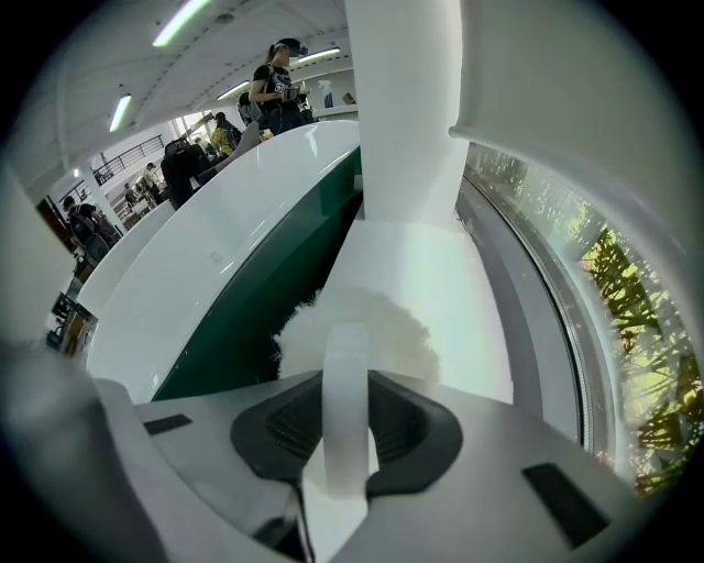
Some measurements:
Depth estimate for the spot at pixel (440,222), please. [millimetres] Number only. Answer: 333
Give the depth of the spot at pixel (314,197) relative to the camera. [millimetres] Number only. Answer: 268
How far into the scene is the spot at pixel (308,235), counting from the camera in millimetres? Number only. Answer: 287
